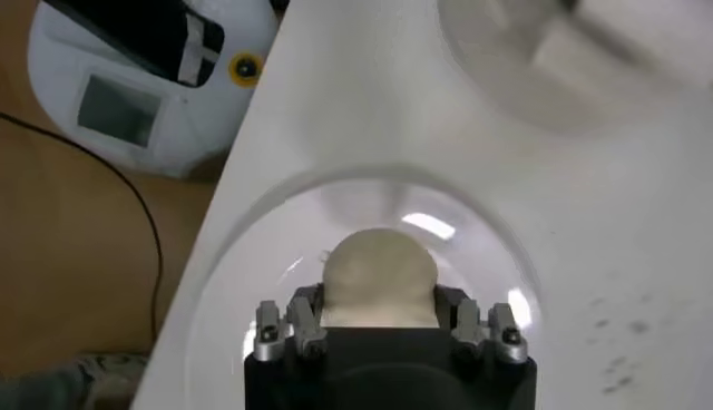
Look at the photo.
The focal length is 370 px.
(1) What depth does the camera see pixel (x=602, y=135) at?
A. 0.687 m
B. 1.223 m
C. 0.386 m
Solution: C. 0.386 m
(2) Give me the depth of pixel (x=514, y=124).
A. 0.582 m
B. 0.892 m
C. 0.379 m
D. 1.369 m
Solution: C. 0.379 m
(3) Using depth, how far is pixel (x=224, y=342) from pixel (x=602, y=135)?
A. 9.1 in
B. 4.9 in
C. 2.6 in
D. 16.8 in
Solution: D. 16.8 in
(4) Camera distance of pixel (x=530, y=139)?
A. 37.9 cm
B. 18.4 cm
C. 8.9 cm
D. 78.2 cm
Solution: A. 37.9 cm
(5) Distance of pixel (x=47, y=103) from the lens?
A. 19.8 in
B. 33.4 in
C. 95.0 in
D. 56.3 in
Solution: B. 33.4 in
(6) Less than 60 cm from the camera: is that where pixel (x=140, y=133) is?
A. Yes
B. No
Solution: B. No
